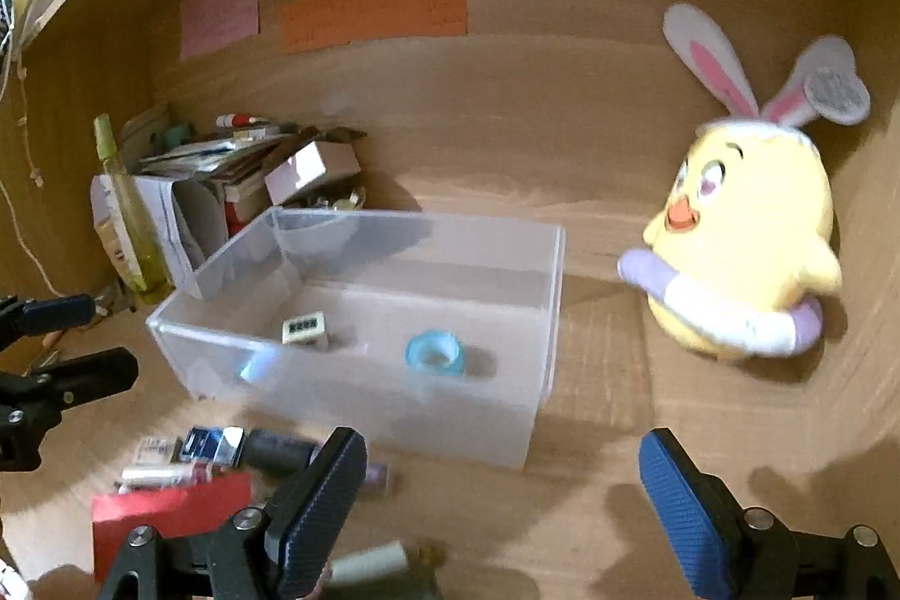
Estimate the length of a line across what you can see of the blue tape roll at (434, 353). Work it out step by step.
Real span ≈ 4.0 cm
Opposite edges: (405, 350), (463, 355)
Span in the image = √((463 − 405)² + (355 − 350)²) = 58 px
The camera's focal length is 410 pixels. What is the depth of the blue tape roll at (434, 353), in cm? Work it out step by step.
Distance from the camera = focal length × real span / span in the image = 410 × 4.0 / 58 = 28.3 cm
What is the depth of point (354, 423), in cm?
22.2
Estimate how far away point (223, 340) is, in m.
0.192
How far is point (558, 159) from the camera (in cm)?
35.7
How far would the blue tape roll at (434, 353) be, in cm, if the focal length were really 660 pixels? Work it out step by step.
Distance from the camera = focal length × real span / span in the image = 660 × 4.0 / 58 = 45.5 cm
